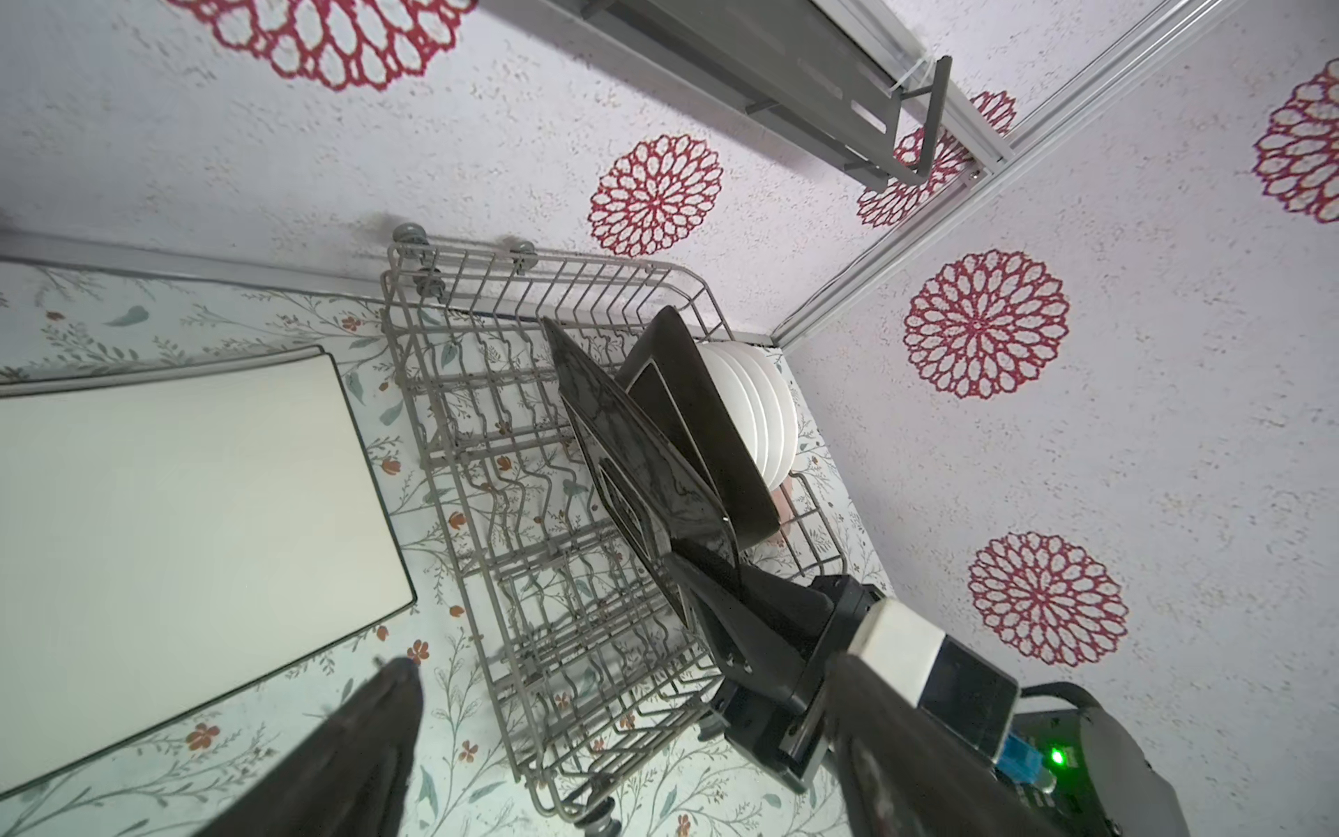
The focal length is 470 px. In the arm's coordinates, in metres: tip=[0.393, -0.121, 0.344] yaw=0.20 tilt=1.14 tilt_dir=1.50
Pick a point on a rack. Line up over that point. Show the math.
Rack: at (508, 508)
Where the gripper would land: (380, 742)
Gap right in the picture ≈ 0.066 m
Gap up in the picture ≈ 0.184 m
Picture right, in the arm's axes = (cos(yaw), sin(yaw)) = (cos(0.20), sin(0.20)) = (0.980, 0.199)
Picture up, in the arm's axes = (-sin(yaw), cos(yaw)) = (-0.199, 0.980)
Move = gap right * picture right + gap up * picture up = 0.066 * (0.980, 0.199) + 0.184 * (-0.199, 0.980) = (0.028, 0.193) m
Goal = tip + move = (0.393, -0.121) + (0.028, 0.193) = (0.421, 0.072) m
Distance to move = sqrt(0.028^2 + 0.193^2) = 0.195 m
Lined up before moving (within 0.02 m)? 0.195 >= 0.02, so no
